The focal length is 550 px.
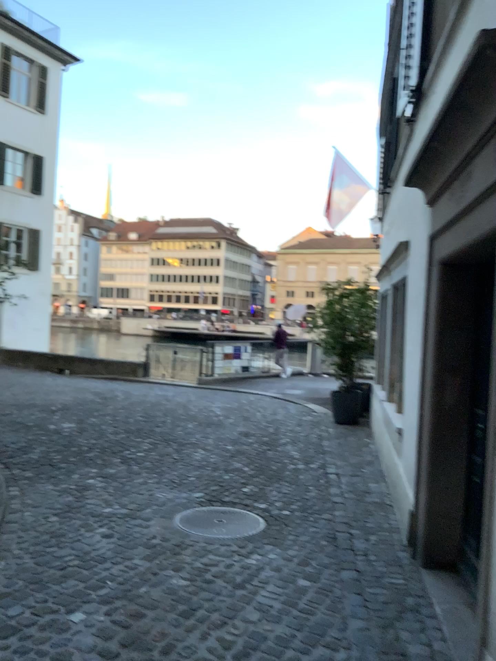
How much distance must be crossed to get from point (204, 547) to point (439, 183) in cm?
275

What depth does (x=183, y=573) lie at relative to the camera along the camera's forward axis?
10.8ft

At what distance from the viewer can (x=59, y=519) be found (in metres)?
3.99

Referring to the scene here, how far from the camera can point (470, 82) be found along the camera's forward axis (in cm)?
224

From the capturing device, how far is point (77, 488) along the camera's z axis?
466 cm

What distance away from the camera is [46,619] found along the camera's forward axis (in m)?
2.66

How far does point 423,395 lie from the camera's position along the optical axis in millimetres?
3695

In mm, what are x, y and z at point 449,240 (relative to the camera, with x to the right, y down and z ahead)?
(1129, -464, 3094)

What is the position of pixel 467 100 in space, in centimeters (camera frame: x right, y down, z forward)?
(96, -96, 240)

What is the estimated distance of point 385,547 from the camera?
391cm

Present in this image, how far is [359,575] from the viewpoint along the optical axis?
135 inches

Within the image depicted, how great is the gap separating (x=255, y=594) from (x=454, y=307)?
211cm

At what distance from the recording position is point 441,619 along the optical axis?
2936 mm

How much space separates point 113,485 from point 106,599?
1952mm

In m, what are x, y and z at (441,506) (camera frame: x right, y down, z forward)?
(1.23, 1.15, 3.50)

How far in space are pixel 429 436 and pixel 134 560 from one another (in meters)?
2.01
